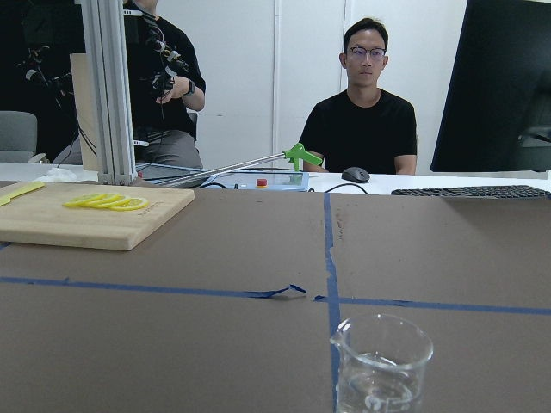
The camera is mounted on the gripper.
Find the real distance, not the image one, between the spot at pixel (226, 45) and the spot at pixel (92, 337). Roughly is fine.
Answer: roughly 2482 millimetres
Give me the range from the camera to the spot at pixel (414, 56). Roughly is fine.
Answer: 2469 millimetres, roughly.
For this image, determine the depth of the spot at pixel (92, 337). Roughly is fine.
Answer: Maybe 313 millimetres.
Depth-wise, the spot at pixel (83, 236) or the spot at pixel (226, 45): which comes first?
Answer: The spot at pixel (83, 236) is closer to the camera.
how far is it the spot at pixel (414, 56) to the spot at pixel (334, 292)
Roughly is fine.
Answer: About 2447 millimetres, straight-line.
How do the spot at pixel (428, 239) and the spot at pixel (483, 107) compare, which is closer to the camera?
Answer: The spot at pixel (428, 239), by the look of it.
